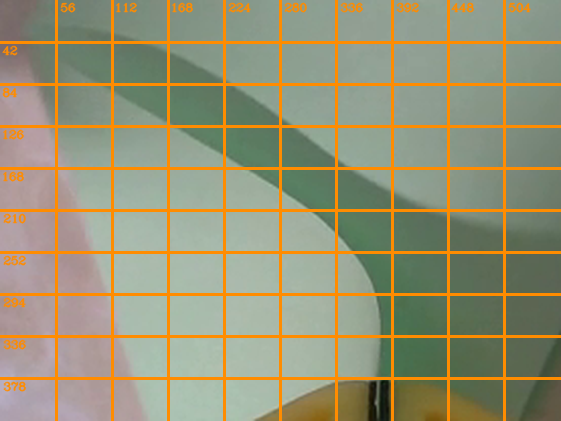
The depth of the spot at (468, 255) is 109 millimeters.
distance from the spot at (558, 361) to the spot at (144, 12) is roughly 95 millimeters
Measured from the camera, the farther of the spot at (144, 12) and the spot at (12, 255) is the spot at (12, 255).
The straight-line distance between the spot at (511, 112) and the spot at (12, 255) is 122 millimeters.
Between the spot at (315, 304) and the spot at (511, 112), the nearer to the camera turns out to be the spot at (511, 112).
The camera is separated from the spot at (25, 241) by 180 millimeters.
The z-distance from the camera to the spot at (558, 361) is 103 millimeters.
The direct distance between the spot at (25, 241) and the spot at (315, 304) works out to 80 millimeters.
